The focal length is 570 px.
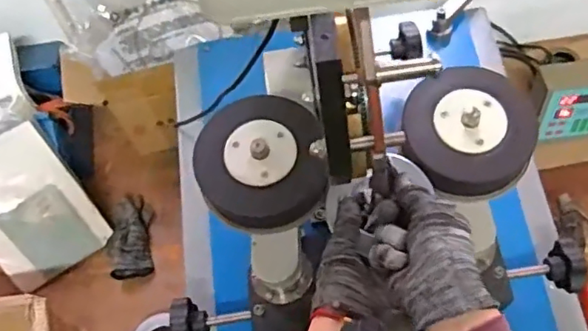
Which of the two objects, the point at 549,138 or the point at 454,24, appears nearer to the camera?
the point at 454,24

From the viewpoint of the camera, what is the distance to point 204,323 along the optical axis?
26.05 inches

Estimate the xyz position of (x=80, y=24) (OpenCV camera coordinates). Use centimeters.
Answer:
(-33.7, -22.1, 94.3)

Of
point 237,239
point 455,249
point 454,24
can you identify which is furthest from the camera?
point 454,24

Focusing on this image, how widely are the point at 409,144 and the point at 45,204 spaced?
65.6cm

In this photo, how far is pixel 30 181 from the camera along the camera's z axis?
0.948 meters

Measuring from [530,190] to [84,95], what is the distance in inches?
28.26

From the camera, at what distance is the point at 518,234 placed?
0.726 metres

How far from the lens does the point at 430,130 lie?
0.563 m

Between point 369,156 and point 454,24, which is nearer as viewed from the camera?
point 369,156

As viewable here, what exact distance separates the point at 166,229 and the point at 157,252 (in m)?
0.048

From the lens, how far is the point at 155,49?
38.99 inches

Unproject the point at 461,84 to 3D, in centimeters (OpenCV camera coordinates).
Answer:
(17.0, -8.1, 57.2)

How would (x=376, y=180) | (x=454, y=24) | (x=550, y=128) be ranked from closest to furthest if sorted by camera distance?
1. (x=376, y=180)
2. (x=454, y=24)
3. (x=550, y=128)

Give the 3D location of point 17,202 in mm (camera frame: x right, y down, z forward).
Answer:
(-445, 62, 950)

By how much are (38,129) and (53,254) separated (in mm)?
212

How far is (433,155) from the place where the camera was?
0.559m

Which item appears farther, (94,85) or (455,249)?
(94,85)

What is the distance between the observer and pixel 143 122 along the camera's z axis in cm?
103.9

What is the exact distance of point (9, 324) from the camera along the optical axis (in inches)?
35.70

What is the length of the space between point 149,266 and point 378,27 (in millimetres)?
552

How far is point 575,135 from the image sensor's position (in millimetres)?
1011

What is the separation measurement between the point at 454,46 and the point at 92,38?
1.890 ft
